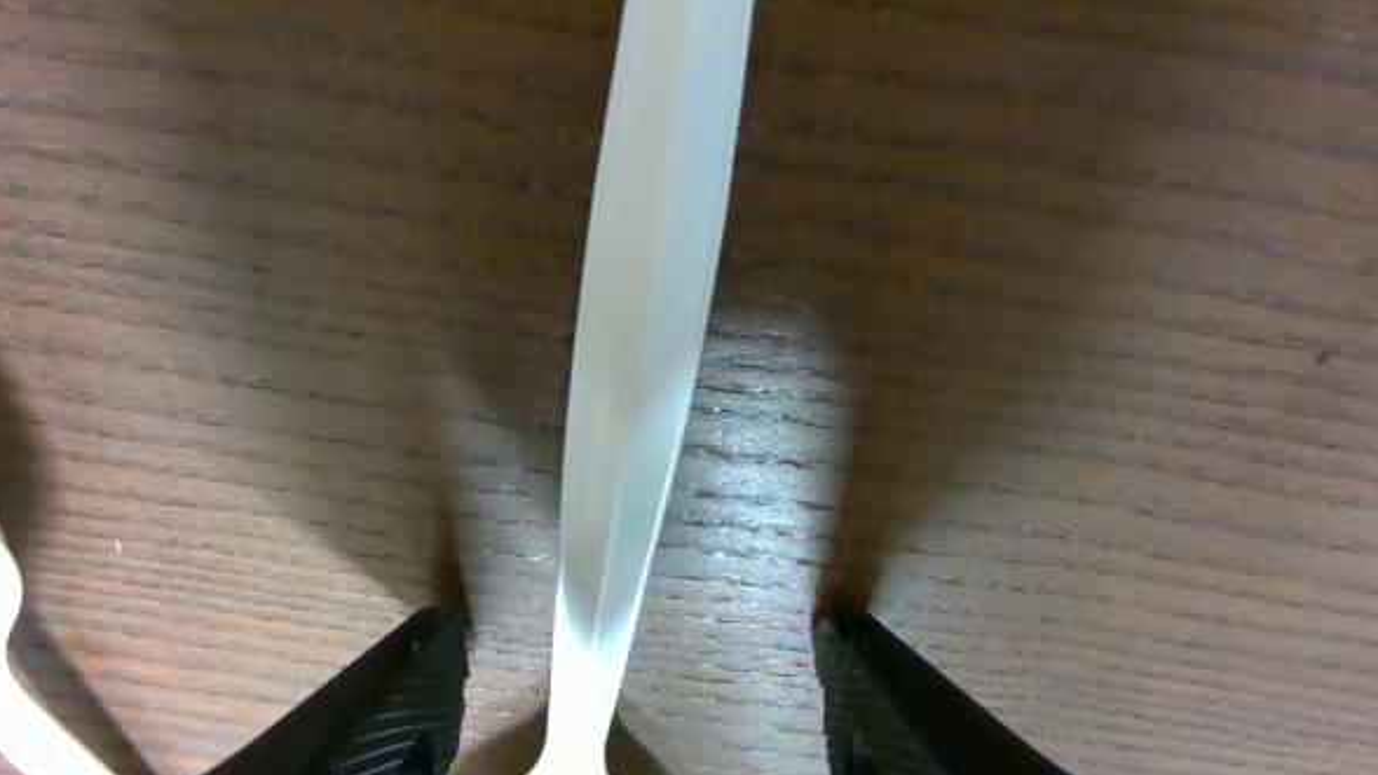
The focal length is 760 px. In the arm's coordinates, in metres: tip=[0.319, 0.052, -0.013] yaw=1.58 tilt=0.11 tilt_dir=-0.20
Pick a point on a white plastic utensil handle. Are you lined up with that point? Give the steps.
White plastic utensil handle: pixel (647, 310)
Where the gripper would land: (627, 648)
Error right in the picture ≈ 0.001 m
Error up in the picture ≈ 0.048 m
Picture right, in the arm's axes = (cos(yaw), sin(yaw)) = (cos(1.58), sin(1.58)) = (-0.009, 1.000)
Picture up, in the arm's axes = (-sin(yaw), cos(yaw)) = (-1.000, -0.009)
Move = error right * picture right + error up * picture up = 0.001 * (-0.009, 1.000) + 0.048 * (-1.000, -0.009) = (-0.048, 0.001) m
Goal = tip + move = (0.319, 0.052) + (-0.048, 0.001) = (0.271, 0.053) m
Length of the move = sqrt((-0.048)^2 + 0.001^2) = 0.048 m
Lined up (within 0.02 m)? 0.048 >= 0.02, so no
